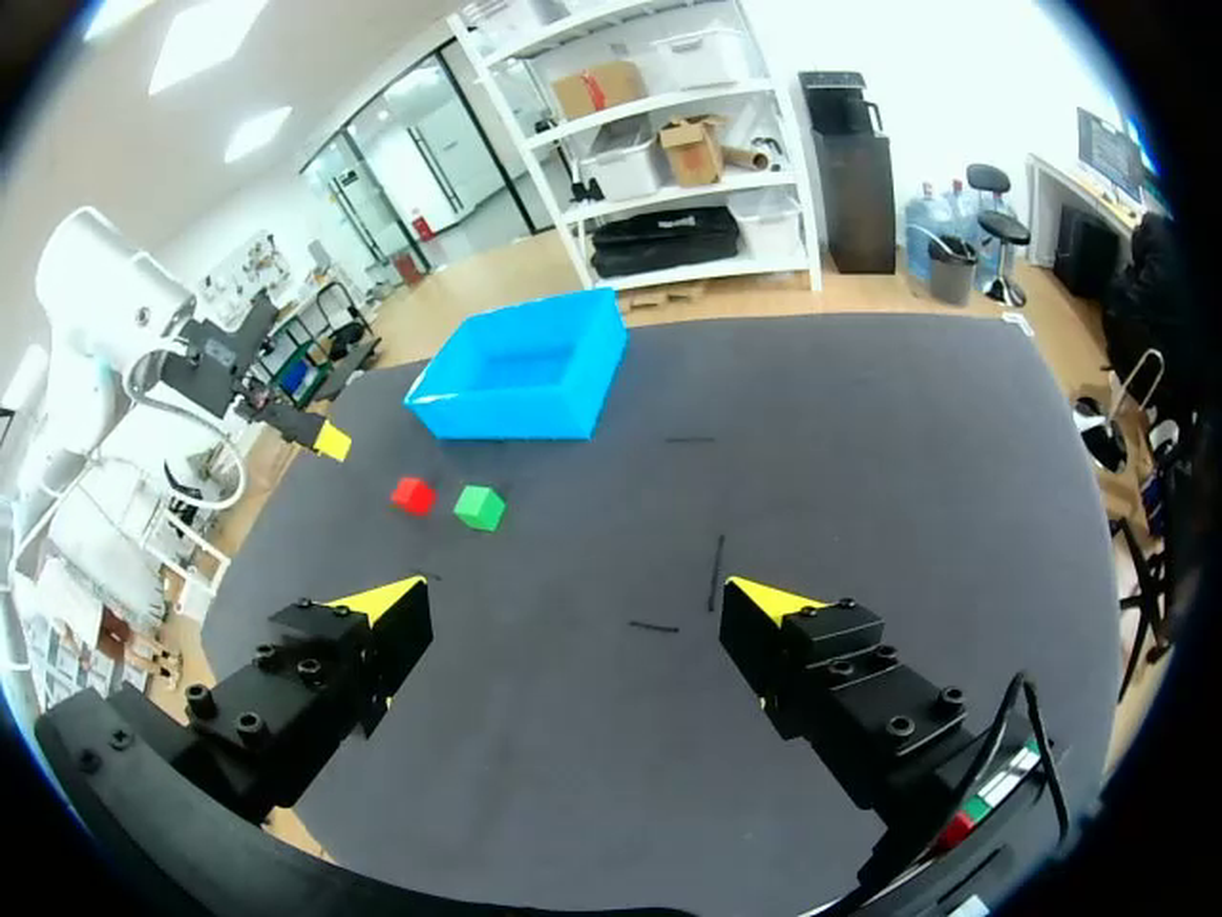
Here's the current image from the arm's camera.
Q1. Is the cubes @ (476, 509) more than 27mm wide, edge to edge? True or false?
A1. True

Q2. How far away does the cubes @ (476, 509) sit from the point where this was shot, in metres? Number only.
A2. 0.345

